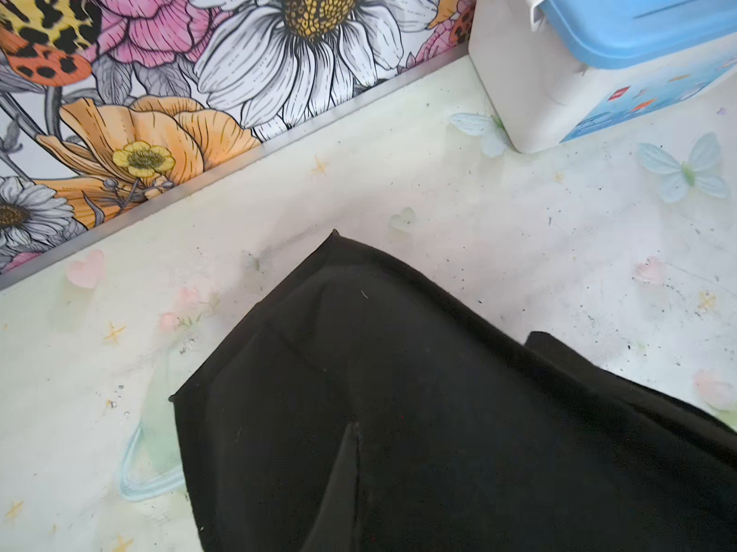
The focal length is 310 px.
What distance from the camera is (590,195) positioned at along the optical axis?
0.403m

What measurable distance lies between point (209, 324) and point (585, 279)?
0.467 meters

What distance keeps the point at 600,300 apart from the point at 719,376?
139 millimetres

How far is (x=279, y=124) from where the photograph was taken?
0.456 m

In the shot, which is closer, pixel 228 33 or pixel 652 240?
pixel 228 33

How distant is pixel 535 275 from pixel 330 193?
281 mm

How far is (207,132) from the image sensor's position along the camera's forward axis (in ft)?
1.345

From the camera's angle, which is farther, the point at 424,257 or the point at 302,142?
the point at 302,142

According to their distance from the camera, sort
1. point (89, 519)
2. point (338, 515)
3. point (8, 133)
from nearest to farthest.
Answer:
point (338, 515), point (8, 133), point (89, 519)

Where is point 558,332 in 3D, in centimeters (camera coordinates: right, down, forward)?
(22.5, 6.2, 37.0)

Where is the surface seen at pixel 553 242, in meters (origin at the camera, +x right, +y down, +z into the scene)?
(0.234, -0.040, 0.392)

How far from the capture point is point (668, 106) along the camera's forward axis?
424 millimetres

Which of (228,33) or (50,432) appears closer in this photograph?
(228,33)

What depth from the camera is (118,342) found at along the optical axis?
15.34 inches

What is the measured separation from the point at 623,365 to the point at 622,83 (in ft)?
0.929

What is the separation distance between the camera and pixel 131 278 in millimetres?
408

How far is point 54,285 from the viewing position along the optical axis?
16.16 inches

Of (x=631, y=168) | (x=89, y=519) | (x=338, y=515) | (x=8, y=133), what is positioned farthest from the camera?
(x=631, y=168)

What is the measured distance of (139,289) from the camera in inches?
15.92

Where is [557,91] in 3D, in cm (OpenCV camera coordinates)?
(18.8, -17.2, 30.3)

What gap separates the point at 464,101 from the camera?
44.2 cm

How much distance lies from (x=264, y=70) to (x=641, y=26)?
37.2 centimetres

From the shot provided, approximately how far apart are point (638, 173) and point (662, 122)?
0.283 ft
